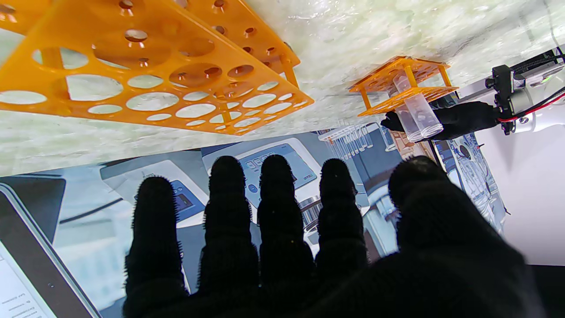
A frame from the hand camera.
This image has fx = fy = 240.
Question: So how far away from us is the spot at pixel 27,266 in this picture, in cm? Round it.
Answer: 40 centimetres.

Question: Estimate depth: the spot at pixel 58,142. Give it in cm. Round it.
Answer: 28 centimetres.

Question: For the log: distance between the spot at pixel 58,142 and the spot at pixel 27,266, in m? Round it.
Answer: 0.29 metres.

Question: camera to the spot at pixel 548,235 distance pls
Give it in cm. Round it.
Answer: 278 centimetres.

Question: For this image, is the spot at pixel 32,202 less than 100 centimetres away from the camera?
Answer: Yes.

